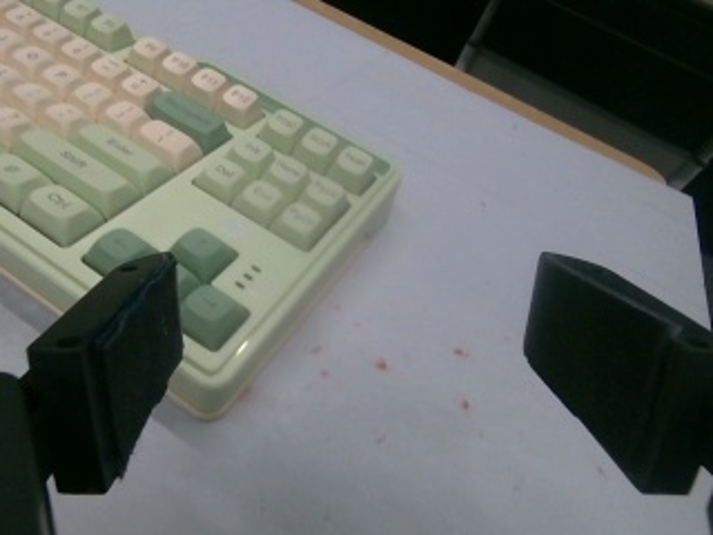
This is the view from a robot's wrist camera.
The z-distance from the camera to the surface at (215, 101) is 9 in.
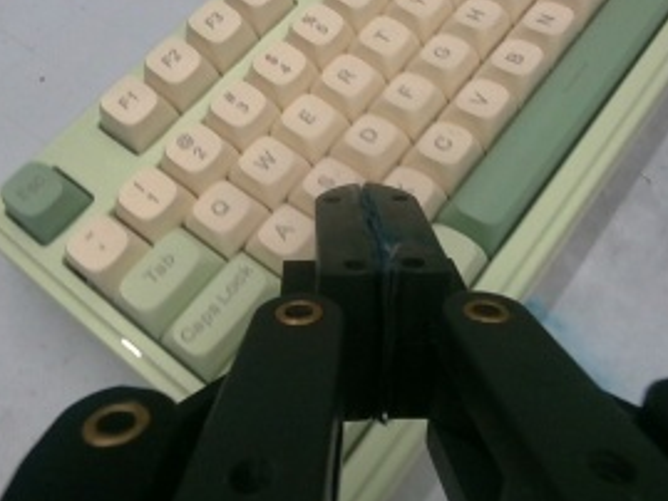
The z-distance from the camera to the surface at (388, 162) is 6 in.
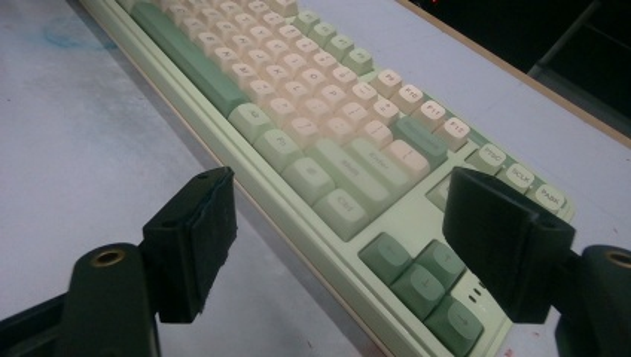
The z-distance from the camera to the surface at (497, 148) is 8 in.
